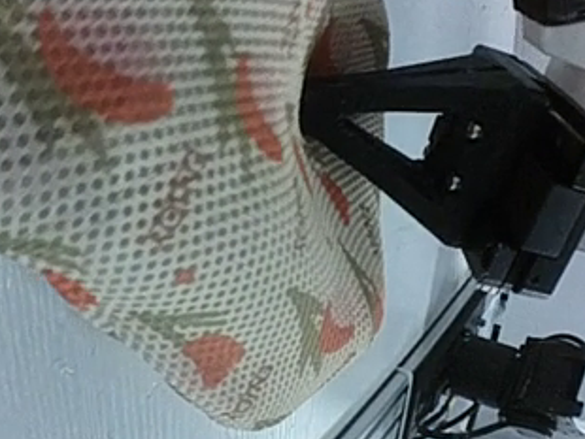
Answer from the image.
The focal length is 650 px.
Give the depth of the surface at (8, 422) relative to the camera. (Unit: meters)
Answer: Its depth is about 0.180 m.
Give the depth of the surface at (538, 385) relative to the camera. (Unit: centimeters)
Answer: About 53.3 cm from the camera.
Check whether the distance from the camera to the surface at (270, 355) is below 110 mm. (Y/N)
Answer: N
